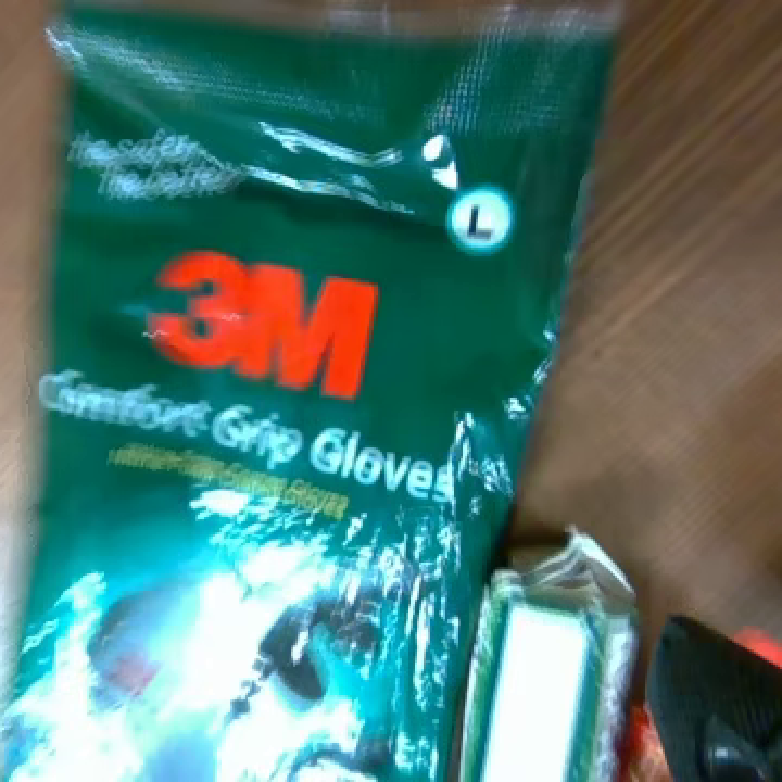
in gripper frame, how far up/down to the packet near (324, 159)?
up 49 millimeters
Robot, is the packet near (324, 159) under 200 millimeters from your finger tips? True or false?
true
